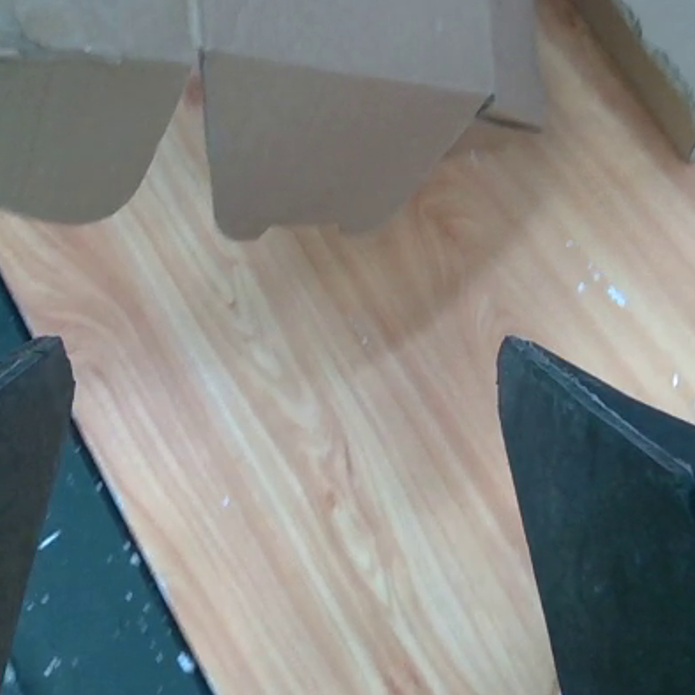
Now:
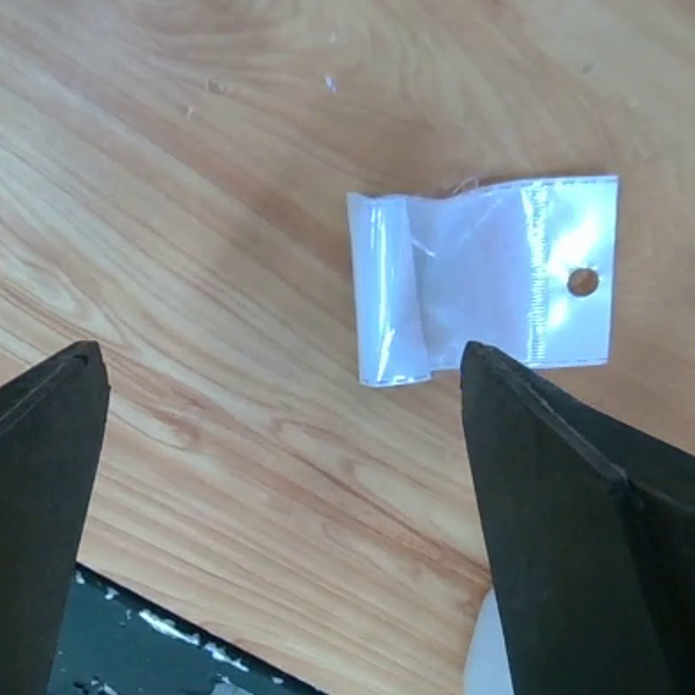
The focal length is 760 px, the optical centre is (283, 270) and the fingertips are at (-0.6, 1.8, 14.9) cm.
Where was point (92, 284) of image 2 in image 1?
[388, 555]
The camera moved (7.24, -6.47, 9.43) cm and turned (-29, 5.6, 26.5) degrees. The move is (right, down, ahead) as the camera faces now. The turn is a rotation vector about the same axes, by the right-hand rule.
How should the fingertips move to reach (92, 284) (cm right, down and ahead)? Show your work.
In image 1: (388, 555)
Lens distortion: small
Without the rotation = (388, 555) rotated by (29, -5.6, -26.5) degrees = (335, 113)
Parallax in x = 335 - 92 = 243 px
Pixels from centre = 335 - 283 = 52 px
Depth = (focal length * move right - pixels from centre * move ahead) / parallax = (760 * 7.24 - 52 * 9.43) / 243 = (5502.4 - 490.36) / 243 = 5012.04 / 243 = 20.6 cm
Right of the camera = (x - centre x) * depth / focal length = (92 - 283) * 20.6 / 760 = -5.2 cm
Down from the camera = (y - centre y) * depth / focal length = (284 - 270) * 20.6 / 760 = 0.4 cm
From the fingertips = (right, down, depth) - fingertips = (-5.2, 0.4, 20.6) - (-0.6, 1.8, 14.9) = (-4.6, -1.4, 5.7) cm
Would the fingertips close on that exact spot? no
